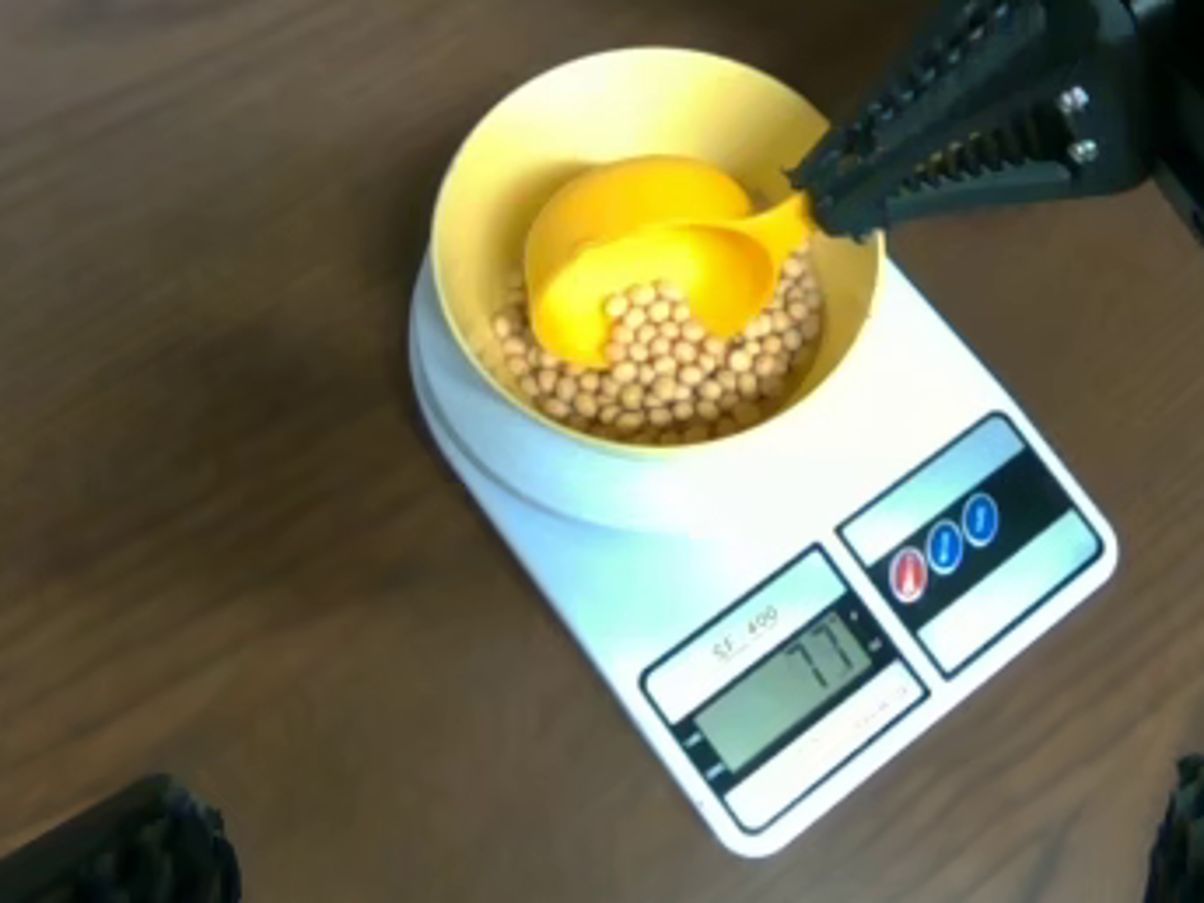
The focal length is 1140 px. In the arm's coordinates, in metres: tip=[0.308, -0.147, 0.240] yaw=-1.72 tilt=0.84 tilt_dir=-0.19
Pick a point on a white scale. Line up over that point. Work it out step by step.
White scale: at (824, 582)
Where the gripper would land: (651, 885)
Error right in the image ≈ 0.048 m
Error up in the image ≈ 0.085 m
Image right, in the arm's axes = (cos(yaw), sin(yaw)) = (cos(-1.72), sin(-1.72)) = (-0.149, -0.989)
Image up, in the arm's axes = (-sin(yaw), cos(yaw)) = (0.989, -0.149)
Move = error right × image right + error up × image up = 0.048 × (-0.149, -0.989) + 0.085 × (0.989, -0.149) = (0.077, -0.060) m
Goal = tip + move = (0.308, -0.147) + (0.077, -0.060) = (0.385, -0.207) m
Length of the move = √(0.077² + (-0.060)²) = 0.098 m
Already lined up (within 0.02 m)? 0.098 ≥ 0.02, so no
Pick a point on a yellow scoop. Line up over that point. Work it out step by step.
Yellow scoop: at (645, 218)
Where the gripper would land: (651, 885)
Error right in the image ≈ -0.007 m
Error up in the image ≈ 0.150 m
Image right, in the arm's axes = (cos(yaw), sin(yaw)) = (cos(-1.72), sin(-1.72)) = (-0.149, -0.989)
Image up, in the arm's axes = (-sin(yaw), cos(yaw)) = (0.989, -0.149)
Move = error right × image right + error up × image up = -0.007 × (-0.149, -0.989) + 0.150 × (0.989, -0.149) = (0.149, -0.015) m
Goal = tip + move = (0.308, -0.147) + (0.149, -0.015) = (0.457, -0.162) m
Length of the move = √(0.149² + (-0.015)²) = 0.150 m
Already lined up (within 0.02 m)? 0.150 ≥ 0.02, so no
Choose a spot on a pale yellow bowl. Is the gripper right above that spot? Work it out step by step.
Pale yellow bowl: at (645, 103)
Where the gripper would land: (651, 885)
Error right in the image ≈ -0.009 m
Error up in the image ≈ 0.212 m
Image right, in the arm's axes = (cos(yaw), sin(yaw)) = (cos(-1.72), sin(-1.72)) = (-0.149, -0.989)
Image up, in the arm's axes = (-sin(yaw), cos(yaw)) = (0.989, -0.149)
Move = error right × image right + error up × image up = -0.009 × (-0.149, -0.989) + 0.212 × (0.989, -0.149) = (0.211, -0.023) m
Goal = tip + move = (0.308, -0.147) + (0.211, -0.023) = (0.519, -0.170) m
Length of the move = √(0.211² + (-0.023)²) = 0.212 m
Lined up (within 0.02 m)? 0.212 ≥ 0.02, so no
